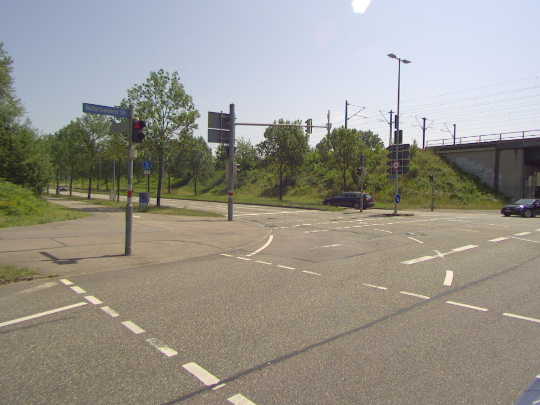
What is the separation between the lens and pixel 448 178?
4090cm

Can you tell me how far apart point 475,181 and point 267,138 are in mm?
23559

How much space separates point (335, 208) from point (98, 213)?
17.0 metres

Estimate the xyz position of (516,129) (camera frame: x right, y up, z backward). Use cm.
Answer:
(2625, 752, -4050)

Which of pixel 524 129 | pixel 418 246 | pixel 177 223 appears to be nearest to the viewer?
pixel 418 246

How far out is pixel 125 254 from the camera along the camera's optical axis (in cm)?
862

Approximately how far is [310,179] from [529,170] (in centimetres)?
2669

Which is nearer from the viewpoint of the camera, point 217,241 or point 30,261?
point 30,261

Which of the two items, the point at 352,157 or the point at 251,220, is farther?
the point at 352,157

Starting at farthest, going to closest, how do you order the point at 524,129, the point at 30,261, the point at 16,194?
the point at 524,129
the point at 16,194
the point at 30,261

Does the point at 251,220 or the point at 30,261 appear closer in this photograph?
the point at 30,261

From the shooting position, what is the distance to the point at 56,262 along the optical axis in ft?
24.2

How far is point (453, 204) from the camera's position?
120ft

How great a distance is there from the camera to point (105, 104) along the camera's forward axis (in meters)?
8.23

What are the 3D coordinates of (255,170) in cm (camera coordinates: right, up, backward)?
(-296, 621, -7345)

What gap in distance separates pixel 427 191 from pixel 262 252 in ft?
111

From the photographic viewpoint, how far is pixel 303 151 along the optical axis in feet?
152

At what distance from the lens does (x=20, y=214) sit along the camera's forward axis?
16.1 meters

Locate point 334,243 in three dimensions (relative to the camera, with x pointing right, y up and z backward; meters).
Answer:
(1.98, -1.21, -11.52)

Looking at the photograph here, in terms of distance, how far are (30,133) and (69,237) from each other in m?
18.6

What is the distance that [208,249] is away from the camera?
1011 centimetres

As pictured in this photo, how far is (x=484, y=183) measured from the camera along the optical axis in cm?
4202

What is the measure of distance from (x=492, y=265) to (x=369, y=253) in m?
2.70
